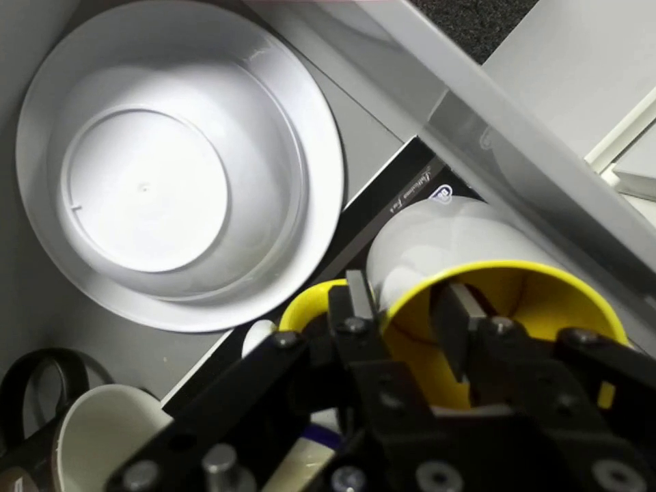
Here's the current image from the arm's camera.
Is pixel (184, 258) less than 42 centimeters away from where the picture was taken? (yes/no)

yes

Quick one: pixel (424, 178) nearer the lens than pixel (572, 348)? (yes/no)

no

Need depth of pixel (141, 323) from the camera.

25 centimeters

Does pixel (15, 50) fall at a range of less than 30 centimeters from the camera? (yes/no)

yes

